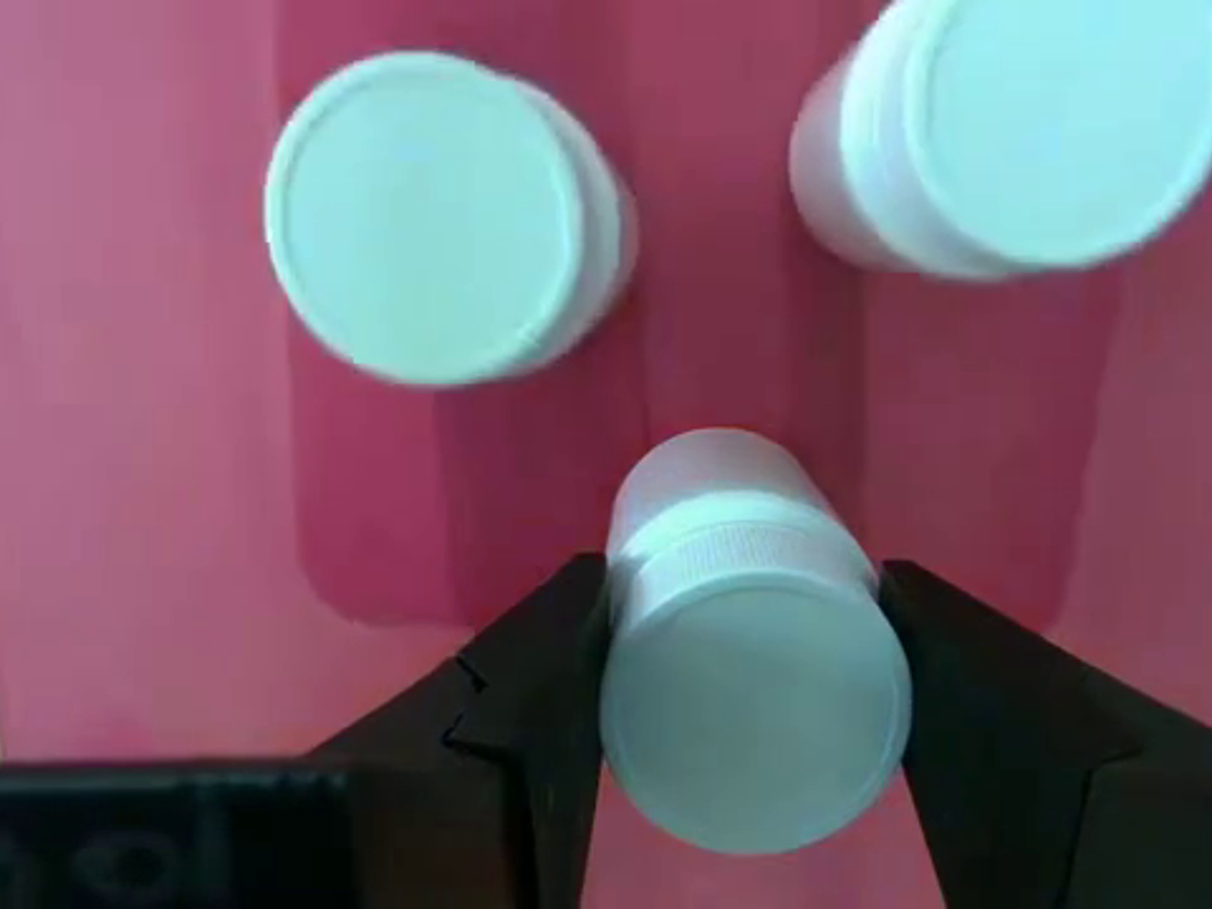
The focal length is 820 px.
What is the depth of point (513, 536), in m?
0.167
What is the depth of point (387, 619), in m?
0.172
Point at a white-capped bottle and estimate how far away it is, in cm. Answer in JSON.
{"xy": [741, 667], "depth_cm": 9.4}
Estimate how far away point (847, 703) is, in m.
0.095
